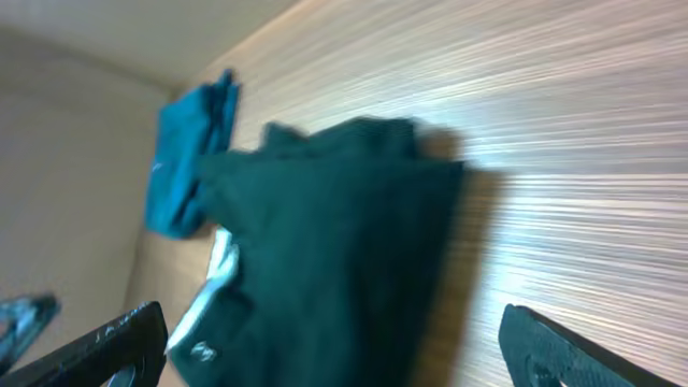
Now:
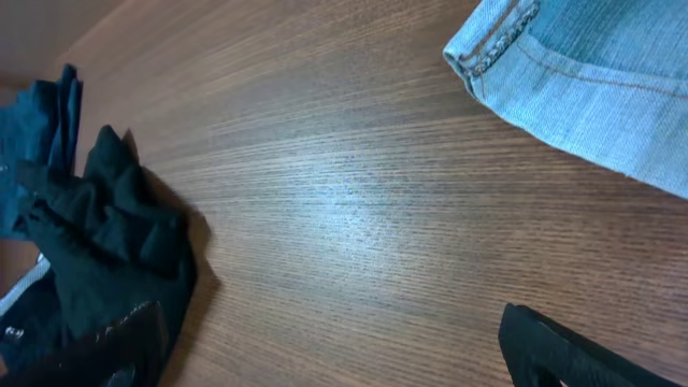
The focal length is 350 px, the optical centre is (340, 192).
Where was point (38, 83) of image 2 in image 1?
[202, 85]
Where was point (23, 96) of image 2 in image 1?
[186, 97]
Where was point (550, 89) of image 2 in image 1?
out of view
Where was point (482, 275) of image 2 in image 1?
out of view
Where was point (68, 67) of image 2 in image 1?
[228, 72]
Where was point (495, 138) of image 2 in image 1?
out of view
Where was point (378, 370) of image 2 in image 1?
out of view
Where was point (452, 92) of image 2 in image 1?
out of view
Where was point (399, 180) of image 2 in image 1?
out of view
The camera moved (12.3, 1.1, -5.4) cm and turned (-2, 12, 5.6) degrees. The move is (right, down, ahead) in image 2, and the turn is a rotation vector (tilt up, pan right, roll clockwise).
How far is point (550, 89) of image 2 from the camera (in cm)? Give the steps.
In image 1: out of view, so can't triangulate
Depth ≈ 14.0 cm
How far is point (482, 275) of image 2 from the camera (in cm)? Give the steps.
In image 1: out of view, so can't triangulate
Depth ≈ 15.7 cm
